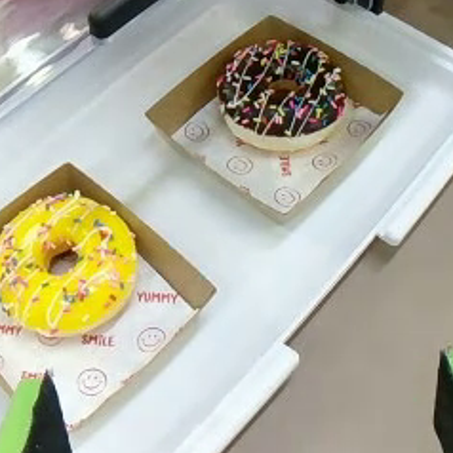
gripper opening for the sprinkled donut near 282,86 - 9.1 cm.
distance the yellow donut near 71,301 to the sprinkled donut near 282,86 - 21.0 cm.
